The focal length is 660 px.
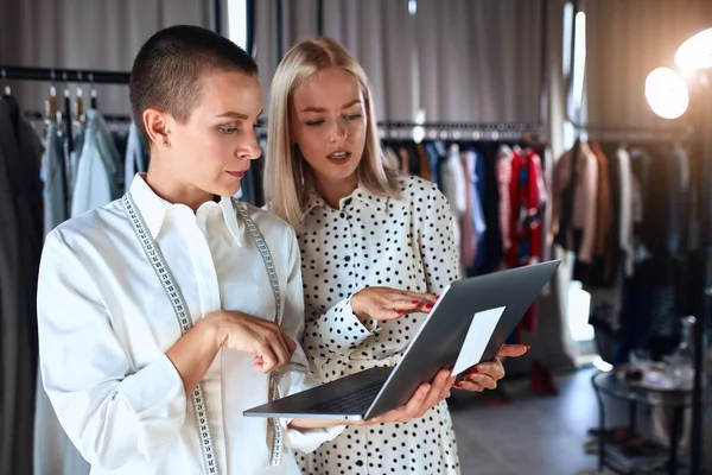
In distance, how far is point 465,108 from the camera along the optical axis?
477 cm

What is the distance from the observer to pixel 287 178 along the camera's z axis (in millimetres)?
1313

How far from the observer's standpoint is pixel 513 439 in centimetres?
369

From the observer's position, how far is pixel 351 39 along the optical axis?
4.42m

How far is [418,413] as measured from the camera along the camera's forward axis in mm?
922

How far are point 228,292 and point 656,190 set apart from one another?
3.81 meters

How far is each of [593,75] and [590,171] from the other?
140 centimetres

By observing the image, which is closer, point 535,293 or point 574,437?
point 535,293

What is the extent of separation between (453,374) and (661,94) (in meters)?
2.06

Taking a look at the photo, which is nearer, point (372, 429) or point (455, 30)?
point (372, 429)

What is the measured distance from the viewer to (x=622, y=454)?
3215 mm

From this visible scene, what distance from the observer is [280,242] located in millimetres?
1102

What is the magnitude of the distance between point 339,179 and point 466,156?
105 inches

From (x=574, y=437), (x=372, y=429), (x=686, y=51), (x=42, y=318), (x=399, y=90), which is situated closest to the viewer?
(x=42, y=318)

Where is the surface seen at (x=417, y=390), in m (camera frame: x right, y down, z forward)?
(0.08, 0.21, 0.91)

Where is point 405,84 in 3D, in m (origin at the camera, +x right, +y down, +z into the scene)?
(0.34, -1.06, 4.59)

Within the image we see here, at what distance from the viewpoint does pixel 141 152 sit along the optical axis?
212cm

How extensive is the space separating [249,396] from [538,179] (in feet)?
10.9

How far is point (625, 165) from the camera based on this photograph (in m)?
4.06

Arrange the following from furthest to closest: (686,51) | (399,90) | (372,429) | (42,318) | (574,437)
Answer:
1. (399,90)
2. (574,437)
3. (686,51)
4. (372,429)
5. (42,318)

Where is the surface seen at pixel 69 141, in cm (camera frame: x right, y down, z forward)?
(-95, -32, 217)

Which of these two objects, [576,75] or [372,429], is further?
[576,75]

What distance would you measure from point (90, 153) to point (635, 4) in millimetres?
4368
